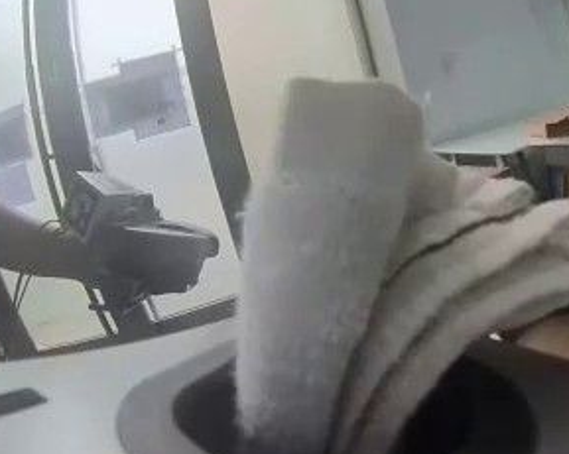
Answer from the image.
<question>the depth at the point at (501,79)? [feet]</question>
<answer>5.3 feet</answer>
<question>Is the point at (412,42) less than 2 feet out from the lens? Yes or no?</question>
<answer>No</answer>
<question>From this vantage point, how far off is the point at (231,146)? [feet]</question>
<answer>5.2 feet</answer>
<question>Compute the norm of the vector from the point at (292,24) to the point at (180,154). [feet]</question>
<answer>3.4 feet</answer>
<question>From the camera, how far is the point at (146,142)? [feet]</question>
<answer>4.8 feet</answer>
